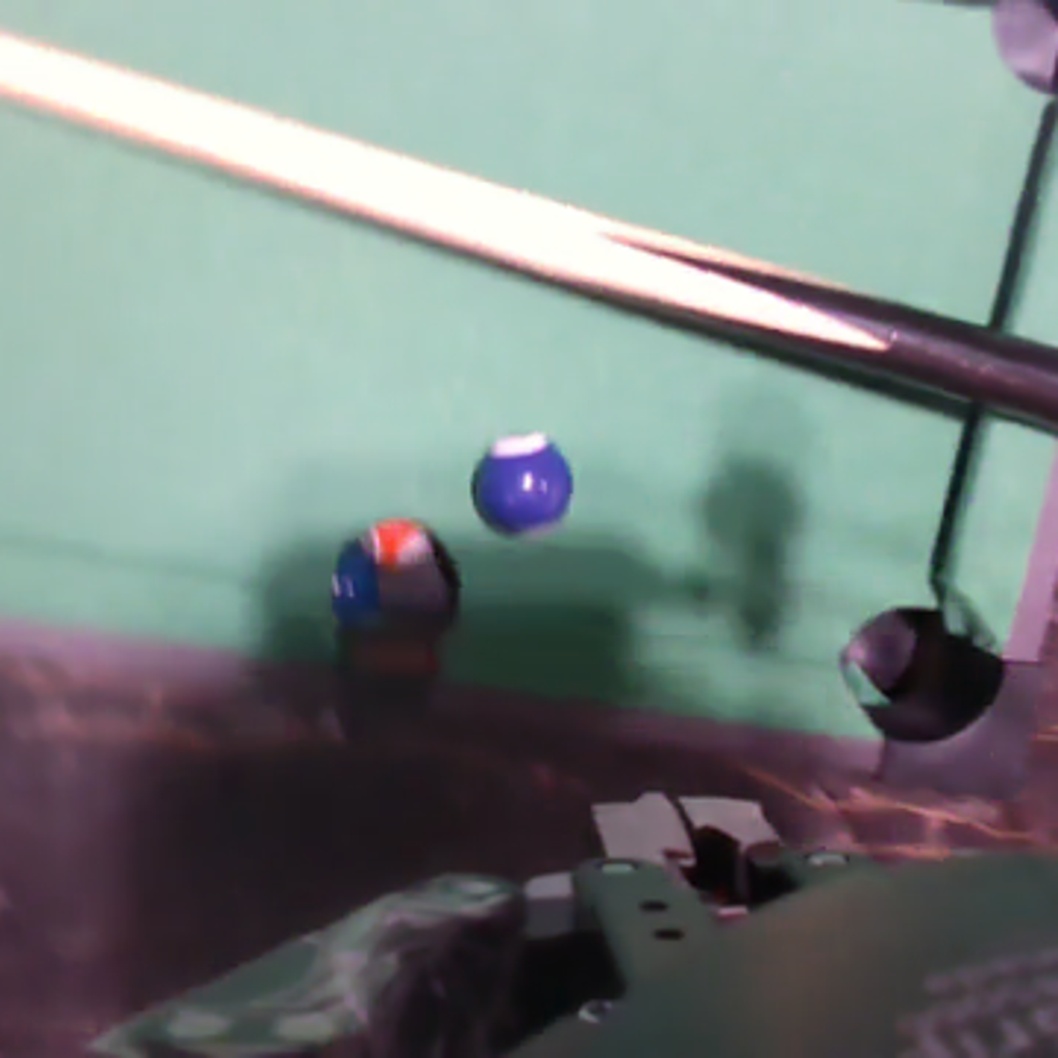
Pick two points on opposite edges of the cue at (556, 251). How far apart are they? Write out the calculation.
Actual size ≈ 1.8 cm
Edge pixels: (548, 281), (570, 207)
Size in pixels = √((570 - 548)² + (281 - 207)²) = 77 px
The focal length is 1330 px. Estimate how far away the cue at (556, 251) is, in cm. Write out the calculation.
Distance from the camera = focal length × actual size / size in pixels = 1330 × 1.8 / 77 = 31.1 cm
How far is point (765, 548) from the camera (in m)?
0.37
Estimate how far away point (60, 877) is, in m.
0.43
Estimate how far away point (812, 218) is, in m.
0.35
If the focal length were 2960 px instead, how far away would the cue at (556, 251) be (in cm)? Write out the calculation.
Distance from the camera = focal length × actual size / size in pixels = 2960 × 1.8 / 77 = 69.2 cm
